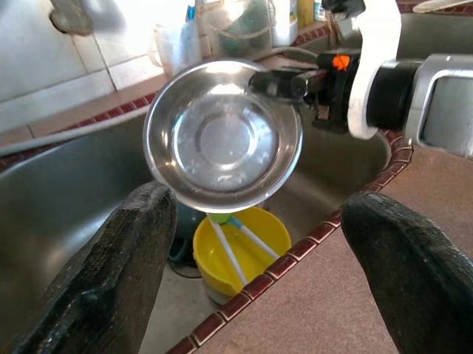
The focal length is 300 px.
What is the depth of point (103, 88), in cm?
45.8
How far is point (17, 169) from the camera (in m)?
0.35
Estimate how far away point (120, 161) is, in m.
0.43
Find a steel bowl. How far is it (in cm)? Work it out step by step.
Pixel: (222, 144)
Edge pixels: (175, 77), (265, 198)
Size in the image = √((265 − 175)² + (198 − 77)²) = 151 px
True size ≈ 13.7 cm
Depth = focal length × true size ÷ size in the image = 300 × 13.7 ÷ 151 = 27.2 cm
